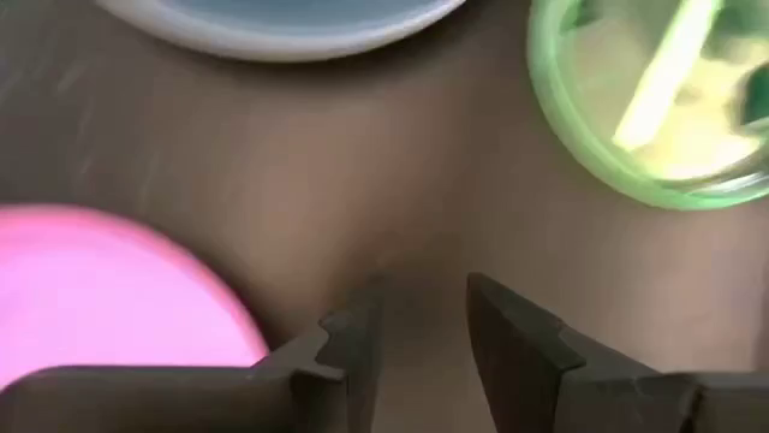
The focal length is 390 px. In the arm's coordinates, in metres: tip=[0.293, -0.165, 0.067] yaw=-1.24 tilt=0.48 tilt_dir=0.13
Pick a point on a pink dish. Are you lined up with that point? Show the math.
Pink dish: at (109, 289)
Going straight down, the gripper lands at: (391, 280)
Error right in the image ≈ -0.125 m
Error up in the image ≈ -0.004 m
Image right, in the arm's axes = (cos(yaw), sin(yaw)) = (cos(-1.24), sin(-1.24)) = (0.325, -0.946)
Image up, in the arm's axes = (-sin(yaw), cos(yaw)) = (0.946, 0.325)
Move = error right * image right + error up * image up = -0.125 * (0.325, -0.946) + (-0.004) * (0.946, 0.325) = (-0.044, 0.117) m
New position = tip + move = (0.293, -0.165) + (-0.044, 0.117) = (0.249, -0.048) m
Length of the move = sqrt((-0.044)^2 + 0.117^2) = 0.125 m
Lined up (within 0.02 m)? 0.125 >= 0.02, so no
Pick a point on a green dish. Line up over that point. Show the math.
Green dish: at (655, 101)
Going straight down, the gripper lands at: (391, 280)
Error right in the image ≈ 0.144 m
Error up in the image ≈ 0.095 m
Image right, in the arm's axes = (cos(yaw), sin(yaw)) = (cos(-1.24), sin(-1.24)) = (0.325, -0.946)
Image up, in the arm's axes = (-sin(yaw), cos(yaw)) = (0.946, 0.325)
Move = error right * image right + error up * image up = 0.144 * (0.325, -0.946) + 0.095 * (0.946, 0.325) = (0.137, -0.105) m
New position = tip + move = (0.293, -0.165) + (0.137, -0.105) = (0.430, -0.270) m
Length of the move = sqrt(0.137^2 + (-0.105)^2) = 0.173 m
Lined up before moving (within 0.02 m)? 0.173 >= 0.02, so no
